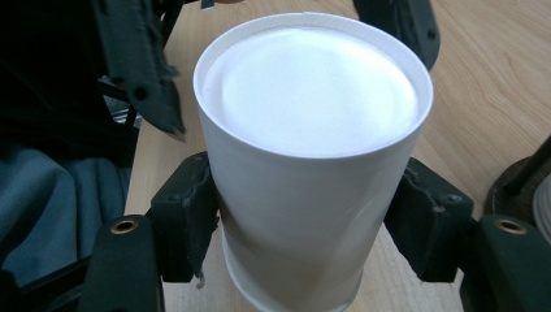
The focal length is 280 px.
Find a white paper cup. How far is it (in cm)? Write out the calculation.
Location: (312, 86)
Endpoints: (215, 179), (413, 143)
Apparent size = √((413 - 215)² + (179 - 143)²) = 201 px
Real size ≈ 4.6 cm
Distance = focal length × real size / apparent size = 280 × 4.6 / 201 = 6.4 cm
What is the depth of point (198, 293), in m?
0.177
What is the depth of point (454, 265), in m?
0.069
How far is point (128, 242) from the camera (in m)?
0.061
